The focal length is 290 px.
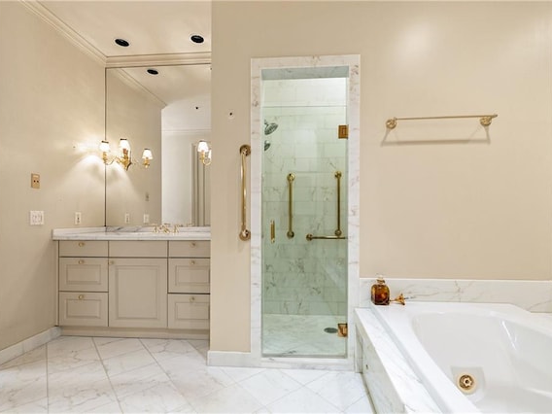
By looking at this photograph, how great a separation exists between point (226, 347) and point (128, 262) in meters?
1.11

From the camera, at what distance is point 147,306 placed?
2.40 meters

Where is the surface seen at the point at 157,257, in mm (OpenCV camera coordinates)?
(-969, 412, 2402)

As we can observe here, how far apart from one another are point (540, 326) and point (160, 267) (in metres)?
2.47

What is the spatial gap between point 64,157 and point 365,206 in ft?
8.26

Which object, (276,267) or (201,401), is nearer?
(201,401)

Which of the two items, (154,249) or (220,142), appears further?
(154,249)

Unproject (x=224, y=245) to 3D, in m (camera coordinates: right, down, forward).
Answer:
(-0.34, 0.26, 1.97)

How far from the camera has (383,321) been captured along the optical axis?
62.1 inches

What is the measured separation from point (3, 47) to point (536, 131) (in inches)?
140

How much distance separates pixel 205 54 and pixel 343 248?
221 cm

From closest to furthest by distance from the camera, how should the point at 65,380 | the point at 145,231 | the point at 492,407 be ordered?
the point at 492,407 → the point at 65,380 → the point at 145,231

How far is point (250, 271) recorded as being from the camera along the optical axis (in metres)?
1.95

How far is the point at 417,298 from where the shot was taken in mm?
1843

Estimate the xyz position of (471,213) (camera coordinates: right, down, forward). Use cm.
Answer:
(125, 4, 182)

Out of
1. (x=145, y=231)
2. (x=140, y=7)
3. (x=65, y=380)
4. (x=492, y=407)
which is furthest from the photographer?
(x=145, y=231)

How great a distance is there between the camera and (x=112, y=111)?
2.95 metres

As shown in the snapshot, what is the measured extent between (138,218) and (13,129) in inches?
45.9

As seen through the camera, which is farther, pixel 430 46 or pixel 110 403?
pixel 430 46

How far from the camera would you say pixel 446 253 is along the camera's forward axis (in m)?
1.84

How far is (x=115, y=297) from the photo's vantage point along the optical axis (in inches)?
95.2

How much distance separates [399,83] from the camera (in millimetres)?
1854

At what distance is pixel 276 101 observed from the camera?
85.8 inches
